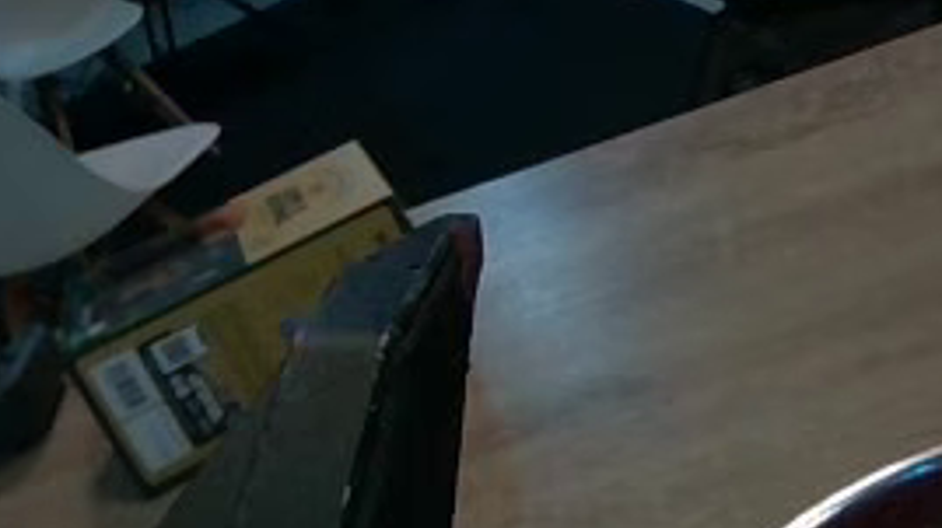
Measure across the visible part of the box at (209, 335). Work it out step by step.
True size ≈ 13.1 cm
Endpoints: (88, 405), (405, 224)
Size in pixels = √((405 − 88)² + (405 − 224)²) = 365 px
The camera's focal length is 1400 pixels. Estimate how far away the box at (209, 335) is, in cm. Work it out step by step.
Depth = focal length × true size / size in pixels = 1400 × 13.1 / 365 = 50.2 cm
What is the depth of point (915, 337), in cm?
44.5
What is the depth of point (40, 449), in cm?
59.7
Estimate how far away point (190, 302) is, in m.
0.510
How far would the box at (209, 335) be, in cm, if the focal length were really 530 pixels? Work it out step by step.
Depth = focal length × true size / size in pixels = 530 × 13.1 / 365 = 19.0 cm
